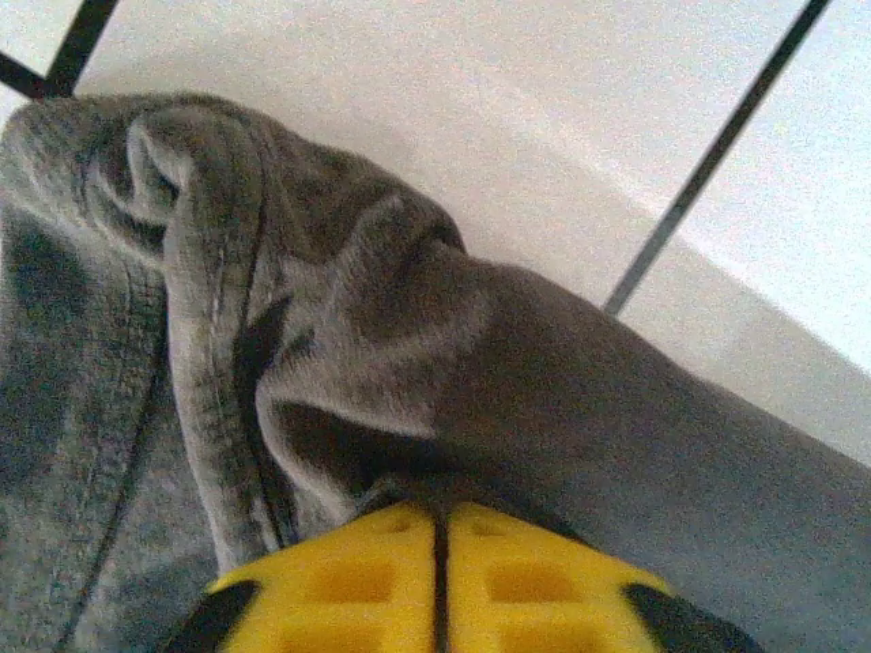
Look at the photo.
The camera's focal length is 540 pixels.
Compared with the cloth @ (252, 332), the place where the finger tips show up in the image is lower.
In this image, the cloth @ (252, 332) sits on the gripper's left.
